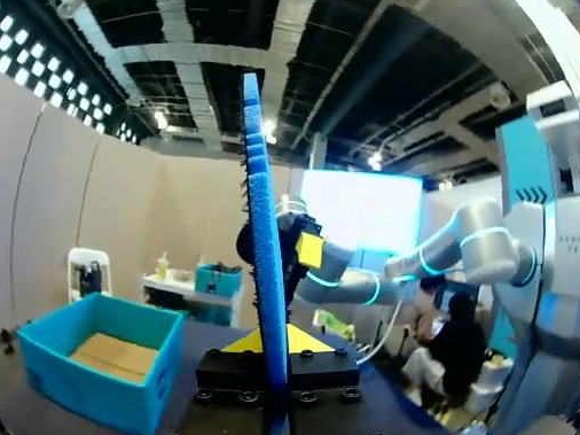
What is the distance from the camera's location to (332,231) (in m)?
2.047

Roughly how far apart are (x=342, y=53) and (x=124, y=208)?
416.2cm

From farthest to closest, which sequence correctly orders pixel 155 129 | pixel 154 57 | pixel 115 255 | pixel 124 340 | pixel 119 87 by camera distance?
pixel 155 129 → pixel 119 87 → pixel 154 57 → pixel 115 255 → pixel 124 340

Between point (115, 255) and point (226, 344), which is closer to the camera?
point (226, 344)

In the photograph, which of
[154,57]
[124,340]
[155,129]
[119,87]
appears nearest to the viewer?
[124,340]

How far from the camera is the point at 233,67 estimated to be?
434.3cm

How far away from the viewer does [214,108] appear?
5708 millimetres

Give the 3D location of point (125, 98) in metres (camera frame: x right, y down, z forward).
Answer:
(-4.342, -3.300, 4.826)

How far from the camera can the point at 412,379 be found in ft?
4.724

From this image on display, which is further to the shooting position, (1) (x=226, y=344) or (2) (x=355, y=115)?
(2) (x=355, y=115)

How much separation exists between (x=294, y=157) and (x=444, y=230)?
21.956 ft

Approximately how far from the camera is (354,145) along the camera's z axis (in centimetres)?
646.6

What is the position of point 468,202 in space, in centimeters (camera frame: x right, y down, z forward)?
(38.5, -3.9, 42.1)

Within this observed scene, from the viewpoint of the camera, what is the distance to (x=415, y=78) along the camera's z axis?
3.602 meters

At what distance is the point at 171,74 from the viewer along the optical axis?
14.210 feet

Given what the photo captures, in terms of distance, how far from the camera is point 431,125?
4.703 metres

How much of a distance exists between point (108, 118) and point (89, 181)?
454.3 cm

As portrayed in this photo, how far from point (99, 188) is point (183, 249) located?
44.07 inches

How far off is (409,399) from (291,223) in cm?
61.6

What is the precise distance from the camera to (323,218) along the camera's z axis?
2092mm

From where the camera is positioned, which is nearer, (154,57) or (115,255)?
(115,255)

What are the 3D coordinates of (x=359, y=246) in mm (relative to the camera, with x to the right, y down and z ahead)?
(574, 232, 1940)

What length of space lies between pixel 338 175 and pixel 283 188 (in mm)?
595
